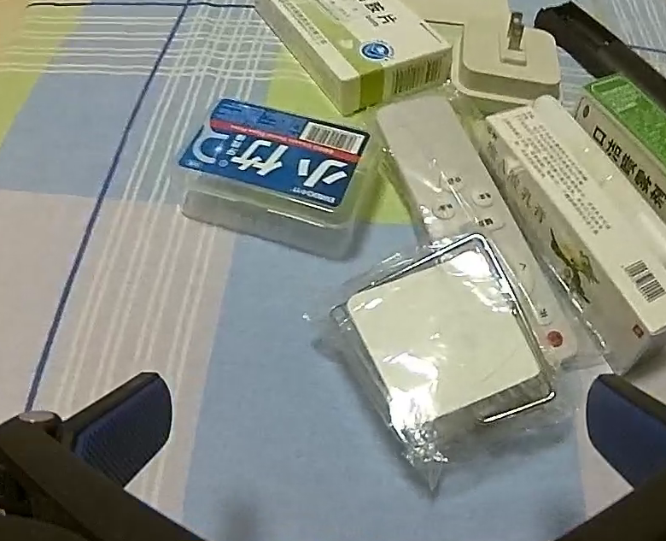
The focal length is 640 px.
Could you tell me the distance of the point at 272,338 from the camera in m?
0.26

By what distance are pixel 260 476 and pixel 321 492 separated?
0.075ft

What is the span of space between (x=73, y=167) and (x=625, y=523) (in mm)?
308

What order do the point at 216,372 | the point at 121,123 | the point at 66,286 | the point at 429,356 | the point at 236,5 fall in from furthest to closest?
the point at 236,5 > the point at 121,123 > the point at 66,286 > the point at 216,372 > the point at 429,356

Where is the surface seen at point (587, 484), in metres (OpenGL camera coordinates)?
(0.096, -0.084, -0.222)

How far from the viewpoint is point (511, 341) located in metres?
0.22

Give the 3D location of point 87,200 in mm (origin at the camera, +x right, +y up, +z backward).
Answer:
(-122, 33, -298)

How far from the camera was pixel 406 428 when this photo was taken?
0.20 meters

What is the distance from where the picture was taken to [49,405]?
0.24 m

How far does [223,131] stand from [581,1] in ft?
0.97

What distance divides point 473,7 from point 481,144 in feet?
0.52

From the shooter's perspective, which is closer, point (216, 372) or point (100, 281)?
point (216, 372)

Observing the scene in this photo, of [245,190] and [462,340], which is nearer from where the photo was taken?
[462,340]

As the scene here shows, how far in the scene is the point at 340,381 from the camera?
249mm

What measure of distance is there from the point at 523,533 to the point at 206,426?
12.5cm

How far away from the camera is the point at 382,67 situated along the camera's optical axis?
321 mm

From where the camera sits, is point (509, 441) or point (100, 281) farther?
point (100, 281)

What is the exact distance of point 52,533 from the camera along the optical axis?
6.4 cm

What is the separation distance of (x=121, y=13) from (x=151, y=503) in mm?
317

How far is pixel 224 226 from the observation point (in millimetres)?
287

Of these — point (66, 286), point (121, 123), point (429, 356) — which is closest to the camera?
point (429, 356)

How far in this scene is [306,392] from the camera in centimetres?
24.6

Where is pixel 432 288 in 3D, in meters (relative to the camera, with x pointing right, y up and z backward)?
(0.036, -0.007, -0.230)
